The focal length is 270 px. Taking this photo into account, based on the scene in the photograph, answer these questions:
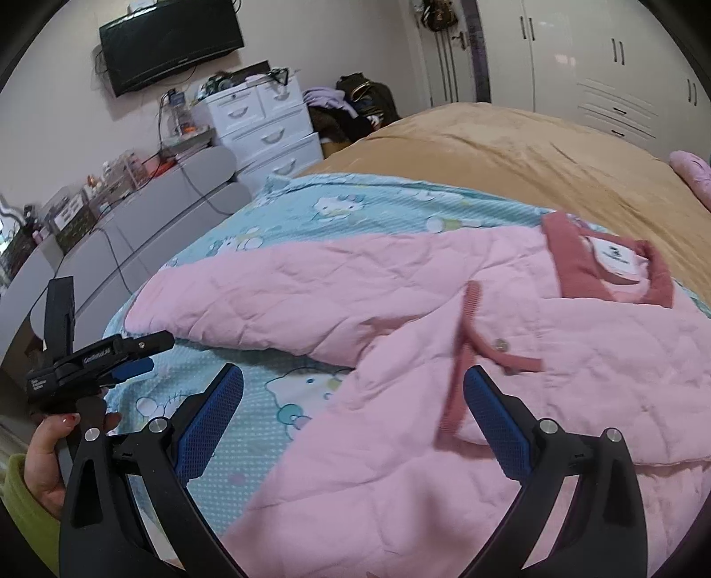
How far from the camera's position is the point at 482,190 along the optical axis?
446 millimetres

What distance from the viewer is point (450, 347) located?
0.225m

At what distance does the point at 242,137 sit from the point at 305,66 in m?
0.956

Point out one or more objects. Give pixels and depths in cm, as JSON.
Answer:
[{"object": "pink jacket", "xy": [444, 337], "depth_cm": 23.2}, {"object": "bed", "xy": [511, 146], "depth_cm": 60.3}]

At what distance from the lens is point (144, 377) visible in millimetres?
285

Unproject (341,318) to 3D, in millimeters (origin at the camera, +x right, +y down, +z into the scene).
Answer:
(-11, 24, 250)

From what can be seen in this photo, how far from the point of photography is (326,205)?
48.4 cm

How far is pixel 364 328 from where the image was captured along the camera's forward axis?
0.791 feet

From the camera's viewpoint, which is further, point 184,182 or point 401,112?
point 401,112

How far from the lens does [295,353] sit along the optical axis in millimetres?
248

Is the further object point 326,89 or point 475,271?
point 326,89

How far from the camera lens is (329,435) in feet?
0.616

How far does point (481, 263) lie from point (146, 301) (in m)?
0.513

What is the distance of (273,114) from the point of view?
1.139 meters

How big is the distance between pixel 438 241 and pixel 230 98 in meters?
1.233

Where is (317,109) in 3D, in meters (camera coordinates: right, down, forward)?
(-0.208, -1.060, 1.320)

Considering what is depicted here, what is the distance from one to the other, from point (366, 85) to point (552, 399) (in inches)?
85.73

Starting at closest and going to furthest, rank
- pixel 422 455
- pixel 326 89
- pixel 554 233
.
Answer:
pixel 422 455 < pixel 554 233 < pixel 326 89
